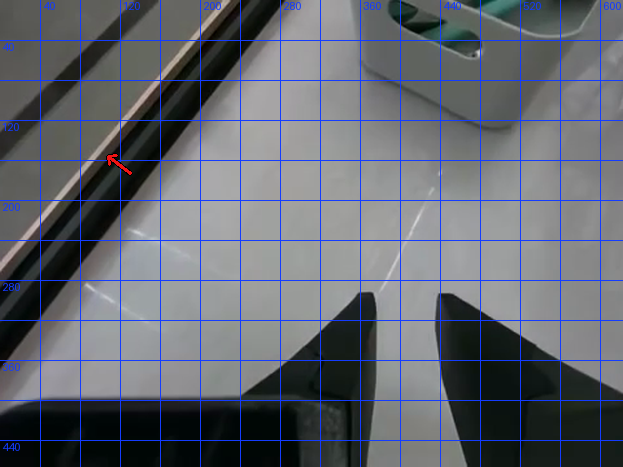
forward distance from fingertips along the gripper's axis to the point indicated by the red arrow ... 151 mm.
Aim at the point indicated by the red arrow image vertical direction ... Up.
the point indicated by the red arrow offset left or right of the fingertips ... 165 mm left.
